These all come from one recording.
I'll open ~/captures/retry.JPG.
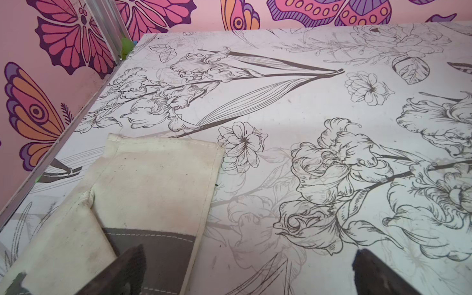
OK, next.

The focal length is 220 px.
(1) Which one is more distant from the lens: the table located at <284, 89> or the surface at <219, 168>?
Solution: The table located at <284, 89>.
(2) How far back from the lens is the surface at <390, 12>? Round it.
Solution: 35 centimeters.
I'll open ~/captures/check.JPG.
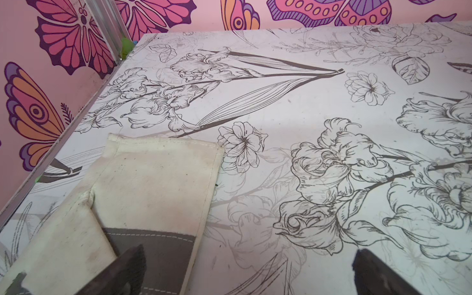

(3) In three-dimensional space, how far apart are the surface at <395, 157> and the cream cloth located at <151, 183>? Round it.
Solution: 23 centimeters.
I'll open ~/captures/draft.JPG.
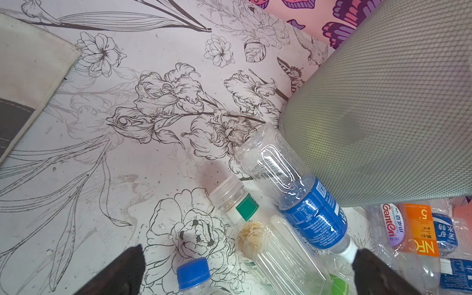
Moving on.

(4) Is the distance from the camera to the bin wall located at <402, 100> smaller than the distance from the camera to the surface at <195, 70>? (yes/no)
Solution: Yes.
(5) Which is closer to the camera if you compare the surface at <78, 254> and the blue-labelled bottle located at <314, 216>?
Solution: The surface at <78, 254>.
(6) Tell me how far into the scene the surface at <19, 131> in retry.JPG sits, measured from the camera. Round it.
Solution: 29 centimeters.
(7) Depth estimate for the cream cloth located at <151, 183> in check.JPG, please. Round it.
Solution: 21 centimeters.
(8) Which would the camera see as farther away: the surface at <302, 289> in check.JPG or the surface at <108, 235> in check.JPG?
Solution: The surface at <108, 235> in check.JPG.
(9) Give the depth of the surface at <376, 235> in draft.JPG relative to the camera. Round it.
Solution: 37 centimeters.
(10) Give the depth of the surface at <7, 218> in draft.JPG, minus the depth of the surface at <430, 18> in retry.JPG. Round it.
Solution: -15 centimeters.
